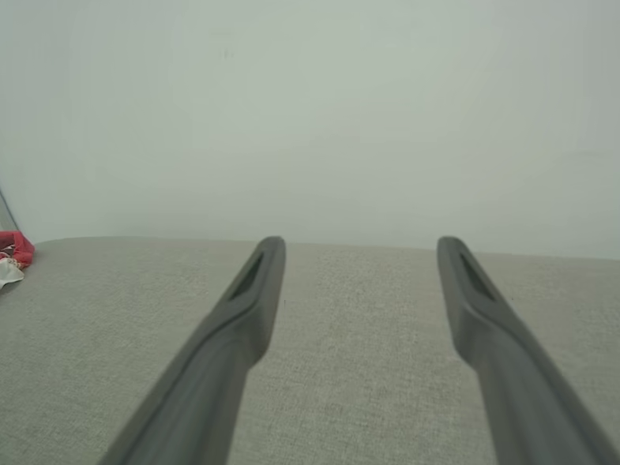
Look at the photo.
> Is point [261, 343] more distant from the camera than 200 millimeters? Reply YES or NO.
NO
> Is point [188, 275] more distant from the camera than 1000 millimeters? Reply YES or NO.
NO
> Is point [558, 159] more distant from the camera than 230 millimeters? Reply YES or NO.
YES
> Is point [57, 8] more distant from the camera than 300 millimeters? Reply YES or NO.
YES
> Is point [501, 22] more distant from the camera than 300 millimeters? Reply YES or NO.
YES
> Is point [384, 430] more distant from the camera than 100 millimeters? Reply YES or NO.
YES
